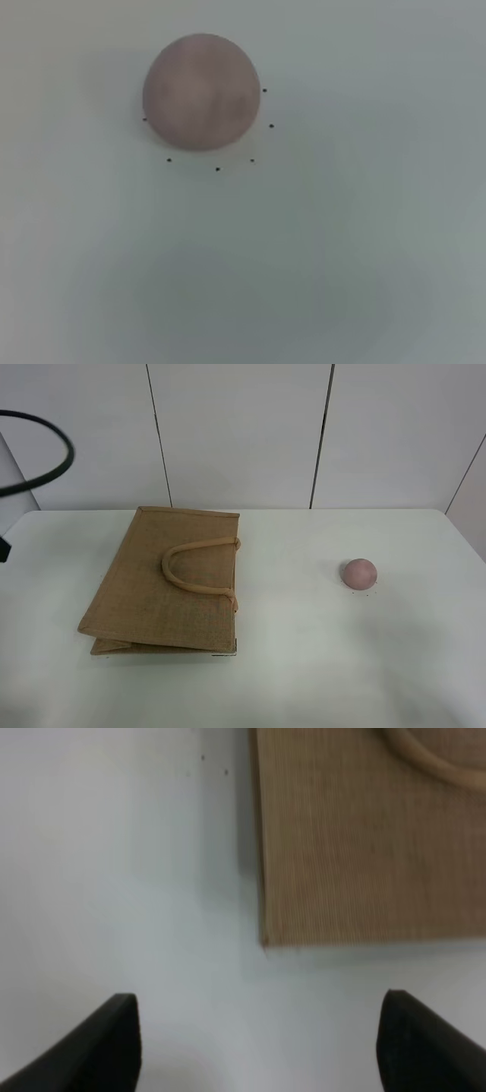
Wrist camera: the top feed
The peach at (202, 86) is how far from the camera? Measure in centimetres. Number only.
47
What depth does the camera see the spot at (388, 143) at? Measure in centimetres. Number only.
50
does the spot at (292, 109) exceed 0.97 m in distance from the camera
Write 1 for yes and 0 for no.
0
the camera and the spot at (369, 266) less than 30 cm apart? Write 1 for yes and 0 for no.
0
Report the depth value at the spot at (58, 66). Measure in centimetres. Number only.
54
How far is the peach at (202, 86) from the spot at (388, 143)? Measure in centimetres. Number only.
12
